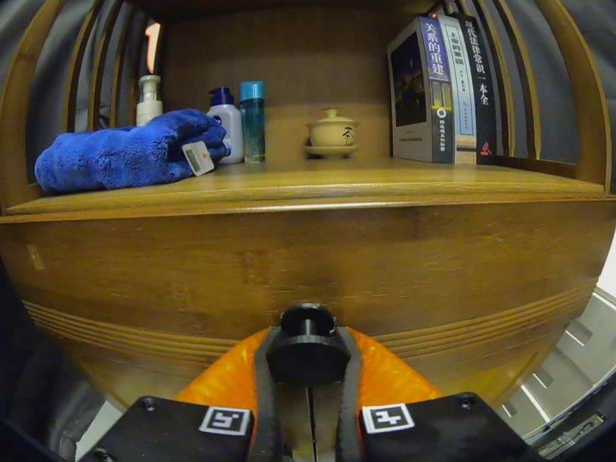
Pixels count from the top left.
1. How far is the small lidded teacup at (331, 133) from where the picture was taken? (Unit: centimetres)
It's about 40.9 cm away.
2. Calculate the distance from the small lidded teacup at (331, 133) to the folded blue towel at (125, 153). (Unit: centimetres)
My estimate is 30.9 cm.
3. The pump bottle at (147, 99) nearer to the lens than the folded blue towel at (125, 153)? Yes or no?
no
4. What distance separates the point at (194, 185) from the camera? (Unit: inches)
Around 6.8 in.
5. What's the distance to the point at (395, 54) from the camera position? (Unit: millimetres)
Its depth is about 385 mm.
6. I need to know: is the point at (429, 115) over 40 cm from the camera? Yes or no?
no
